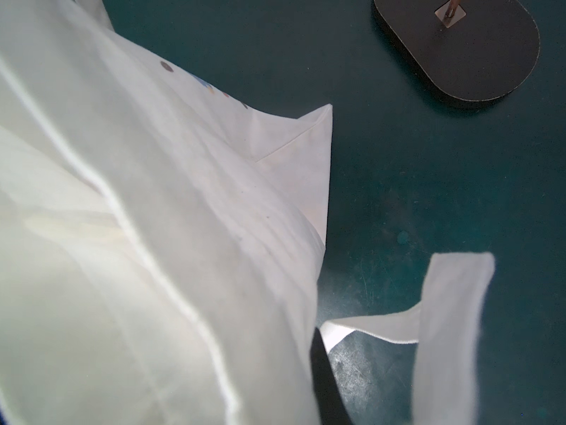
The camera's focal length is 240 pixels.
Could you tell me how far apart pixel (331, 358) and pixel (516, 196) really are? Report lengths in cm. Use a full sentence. The 3D distance between pixel (331, 358) and pixel (516, 196) comes to 27.4cm.
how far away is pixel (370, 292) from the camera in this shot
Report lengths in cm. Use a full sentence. Along the camera's viewing axis, pixel (370, 292) is 28.2cm out.
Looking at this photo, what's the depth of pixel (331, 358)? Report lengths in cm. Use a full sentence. Pixel (331, 358) is at a depth of 28.7cm.
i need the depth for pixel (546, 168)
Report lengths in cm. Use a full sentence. Pixel (546, 168) lies at roughly 24.4cm from the camera.
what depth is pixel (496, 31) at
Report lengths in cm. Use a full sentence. In camera coordinates, pixel (496, 31) has a depth of 25.1cm.
